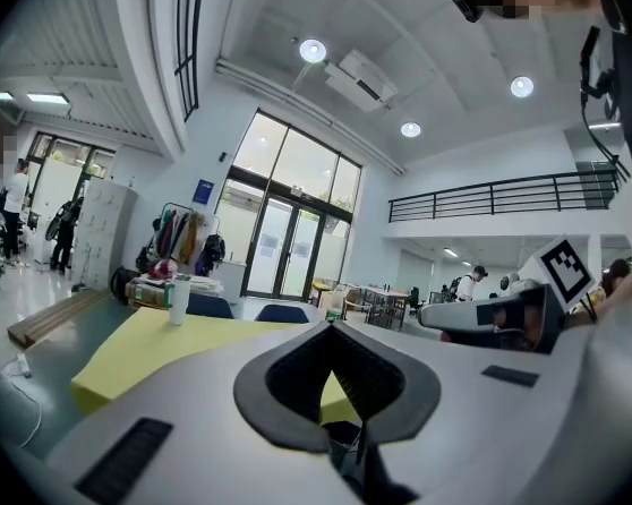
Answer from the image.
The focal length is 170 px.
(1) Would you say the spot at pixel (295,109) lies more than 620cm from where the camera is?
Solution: no
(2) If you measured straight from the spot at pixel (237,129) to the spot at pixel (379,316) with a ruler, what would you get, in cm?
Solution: About 542.4cm apart.
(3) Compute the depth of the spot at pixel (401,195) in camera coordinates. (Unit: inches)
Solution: Around 200.0in.
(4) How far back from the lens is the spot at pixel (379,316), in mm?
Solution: 3797mm from the camera.
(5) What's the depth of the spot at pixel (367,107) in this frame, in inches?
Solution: Around 132.6in.
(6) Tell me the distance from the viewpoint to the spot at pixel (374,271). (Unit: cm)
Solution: Maybe 514.7cm.
